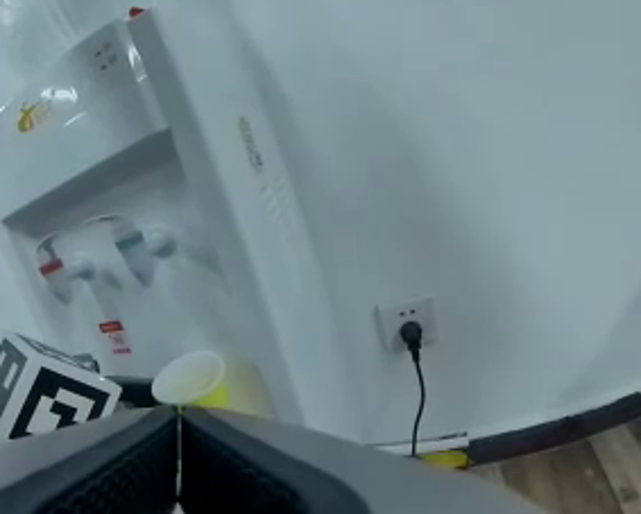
Q: At which pixel can you see the dispenser, and how far away, in centimetres?
A: x=139, y=168, 25 cm
